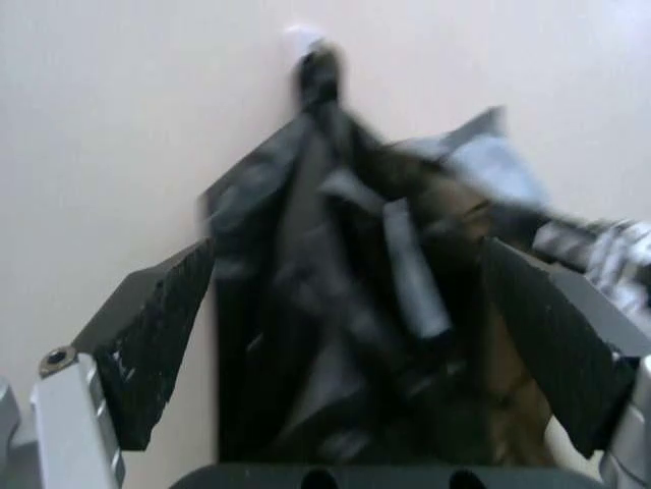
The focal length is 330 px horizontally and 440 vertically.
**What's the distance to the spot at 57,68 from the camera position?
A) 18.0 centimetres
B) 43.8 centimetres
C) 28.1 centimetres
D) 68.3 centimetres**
C

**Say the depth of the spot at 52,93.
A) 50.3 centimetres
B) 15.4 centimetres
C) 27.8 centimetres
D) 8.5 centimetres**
C

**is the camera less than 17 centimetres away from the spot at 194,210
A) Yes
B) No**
B

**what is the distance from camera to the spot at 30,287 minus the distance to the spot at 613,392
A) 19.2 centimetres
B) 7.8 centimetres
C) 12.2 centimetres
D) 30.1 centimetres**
A

